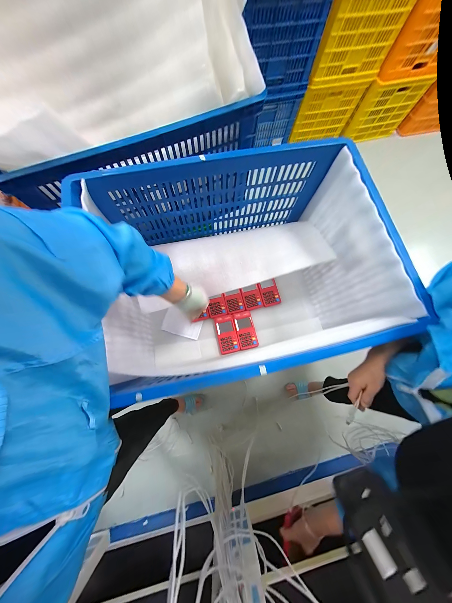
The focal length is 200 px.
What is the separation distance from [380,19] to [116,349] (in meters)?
2.038

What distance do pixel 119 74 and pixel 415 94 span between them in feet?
7.832

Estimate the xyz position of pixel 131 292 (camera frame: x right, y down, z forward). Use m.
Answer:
(-0.177, -0.016, 0.373)

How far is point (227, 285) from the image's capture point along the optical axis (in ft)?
1.948

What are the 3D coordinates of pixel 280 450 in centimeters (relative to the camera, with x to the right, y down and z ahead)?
(29.6, 80.8, 107.4)

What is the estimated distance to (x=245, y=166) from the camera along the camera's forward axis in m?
0.491

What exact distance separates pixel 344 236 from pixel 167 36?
0.590 metres

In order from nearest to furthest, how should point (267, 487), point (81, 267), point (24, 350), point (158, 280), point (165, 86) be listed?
1. point (24, 350)
2. point (81, 267)
3. point (158, 280)
4. point (165, 86)
5. point (267, 487)

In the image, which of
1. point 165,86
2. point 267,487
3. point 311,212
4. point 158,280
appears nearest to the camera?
point 158,280

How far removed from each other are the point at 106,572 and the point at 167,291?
0.805 meters

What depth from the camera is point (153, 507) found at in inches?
40.01

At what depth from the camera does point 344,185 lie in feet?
1.635

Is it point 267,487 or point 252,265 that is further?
point 267,487

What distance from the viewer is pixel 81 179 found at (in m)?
0.414

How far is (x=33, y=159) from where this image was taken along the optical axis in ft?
1.369

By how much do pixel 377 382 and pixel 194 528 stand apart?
0.711 m

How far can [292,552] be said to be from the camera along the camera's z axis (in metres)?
0.525

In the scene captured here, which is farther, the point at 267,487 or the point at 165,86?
the point at 267,487

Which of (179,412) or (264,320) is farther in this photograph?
(179,412)

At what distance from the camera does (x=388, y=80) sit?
131.8cm

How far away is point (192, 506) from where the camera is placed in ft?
3.287

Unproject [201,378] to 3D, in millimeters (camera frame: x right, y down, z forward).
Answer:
(-43, 132, 339)

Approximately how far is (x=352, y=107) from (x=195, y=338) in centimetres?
203.6
